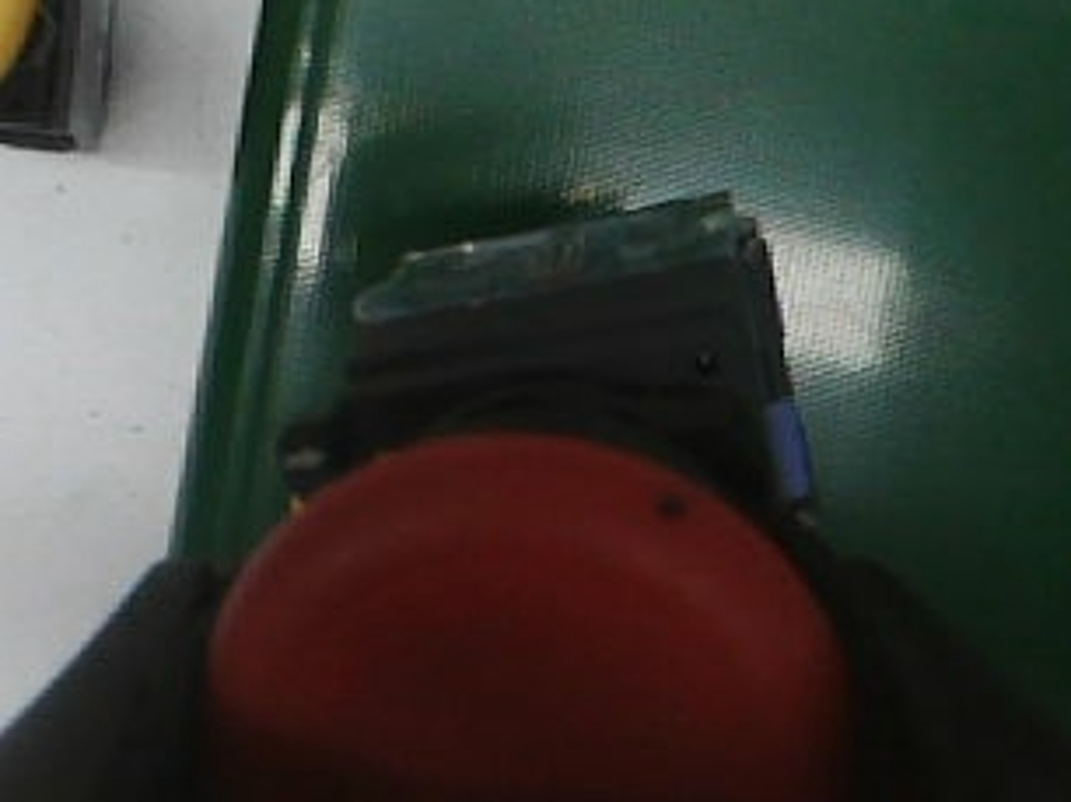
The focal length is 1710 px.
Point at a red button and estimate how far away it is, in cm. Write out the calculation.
Pixel: (537, 691)
Opposite edges: (211, 745), (848, 745)
Span in the image = 848 - 211 = 637 px
Real span ≈ 3.9 cm
Depth = focal length · real span / span in the image = 1710 · 3.9 / 637 = 10.5 cm
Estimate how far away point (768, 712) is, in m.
0.101
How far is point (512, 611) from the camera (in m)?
0.101
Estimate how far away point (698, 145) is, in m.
0.211
